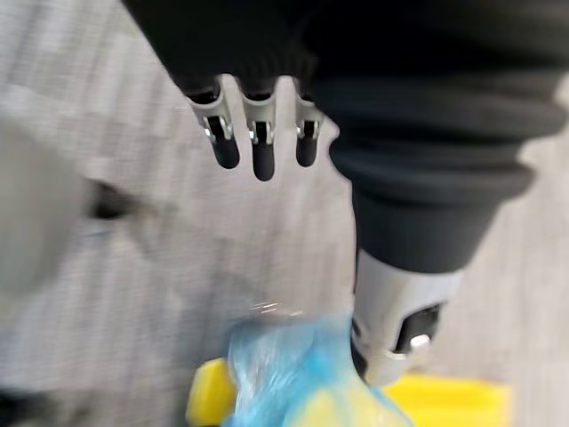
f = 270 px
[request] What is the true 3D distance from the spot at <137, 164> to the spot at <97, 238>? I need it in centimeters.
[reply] 15.6 centimeters
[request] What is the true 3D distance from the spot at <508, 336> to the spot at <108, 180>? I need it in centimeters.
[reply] 153.7 centimeters
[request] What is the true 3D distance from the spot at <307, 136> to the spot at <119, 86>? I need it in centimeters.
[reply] 53.1 centimeters
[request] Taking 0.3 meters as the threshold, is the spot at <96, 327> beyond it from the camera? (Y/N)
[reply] Y
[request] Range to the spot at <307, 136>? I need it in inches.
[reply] 6.7 inches
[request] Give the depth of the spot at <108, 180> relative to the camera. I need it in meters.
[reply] 0.497 meters
